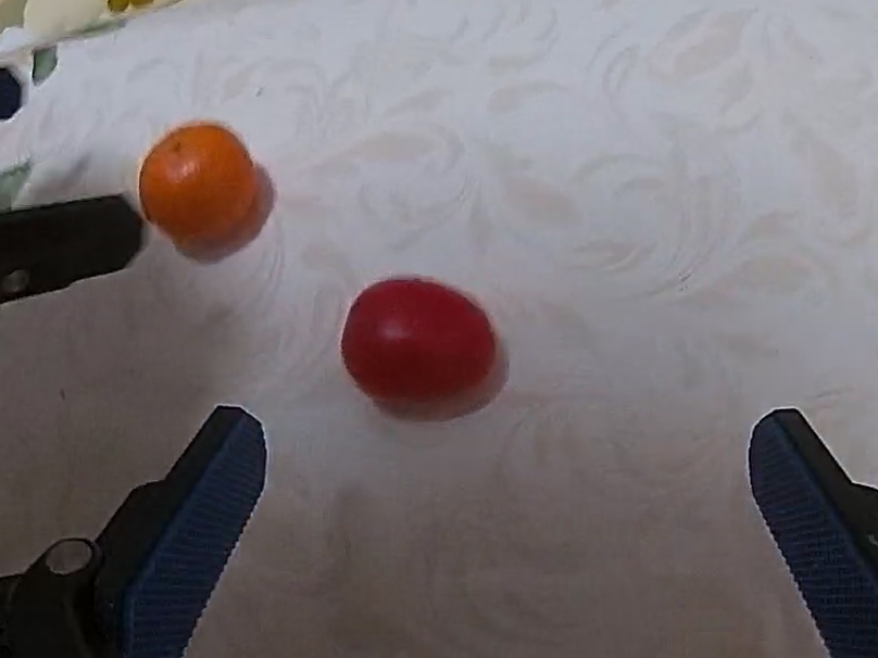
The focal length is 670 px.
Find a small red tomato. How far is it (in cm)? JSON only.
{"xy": [419, 339], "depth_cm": 14.4}
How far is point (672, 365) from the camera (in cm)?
15.7
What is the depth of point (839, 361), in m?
0.152
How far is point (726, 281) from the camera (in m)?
0.166
